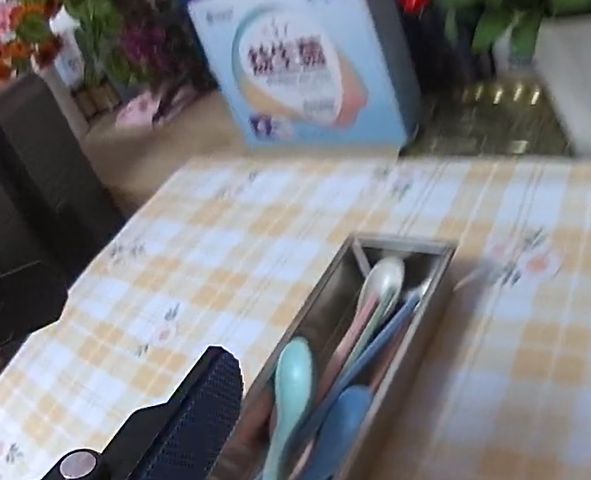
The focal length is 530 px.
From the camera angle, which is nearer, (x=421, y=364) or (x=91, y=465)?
(x=91, y=465)

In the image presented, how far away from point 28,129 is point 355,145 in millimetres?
538

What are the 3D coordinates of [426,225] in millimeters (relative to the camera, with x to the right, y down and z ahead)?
(120, -13, 481)

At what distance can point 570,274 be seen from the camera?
0.37 meters

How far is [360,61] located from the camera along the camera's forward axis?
1.980 feet

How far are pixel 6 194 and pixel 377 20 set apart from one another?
62.6 centimetres

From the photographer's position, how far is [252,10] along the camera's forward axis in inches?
24.89

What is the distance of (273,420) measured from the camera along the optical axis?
1.188 feet

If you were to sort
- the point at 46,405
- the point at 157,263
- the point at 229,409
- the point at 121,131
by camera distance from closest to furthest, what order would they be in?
the point at 229,409, the point at 46,405, the point at 157,263, the point at 121,131

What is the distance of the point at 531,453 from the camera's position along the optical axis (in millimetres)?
282

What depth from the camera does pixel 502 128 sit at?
60.3cm

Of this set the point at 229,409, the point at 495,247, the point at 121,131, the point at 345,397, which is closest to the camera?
the point at 229,409

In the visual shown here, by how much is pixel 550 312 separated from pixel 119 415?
372mm

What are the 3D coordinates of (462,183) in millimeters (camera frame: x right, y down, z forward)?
(164, -55, 506)

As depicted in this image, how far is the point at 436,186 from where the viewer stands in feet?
1.70

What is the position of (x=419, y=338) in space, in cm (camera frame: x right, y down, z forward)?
(8.3, 6.8, 35.3)

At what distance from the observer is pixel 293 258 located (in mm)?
518

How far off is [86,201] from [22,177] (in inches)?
5.28

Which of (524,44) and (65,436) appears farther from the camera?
(65,436)

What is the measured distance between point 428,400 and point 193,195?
1.480 feet

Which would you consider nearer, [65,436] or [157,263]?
[65,436]

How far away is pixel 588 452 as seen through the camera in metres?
0.27

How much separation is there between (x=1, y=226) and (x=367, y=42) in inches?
24.76
